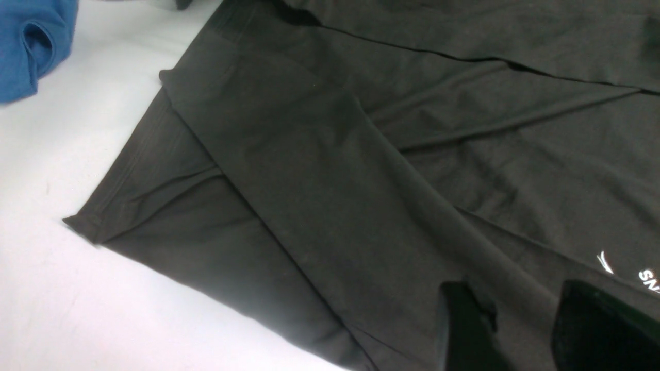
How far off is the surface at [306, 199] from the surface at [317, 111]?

About 0.092m, straight-line.

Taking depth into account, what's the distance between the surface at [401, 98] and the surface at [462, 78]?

Just about 0.060m.

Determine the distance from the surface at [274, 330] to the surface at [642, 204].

I get 0.312m.

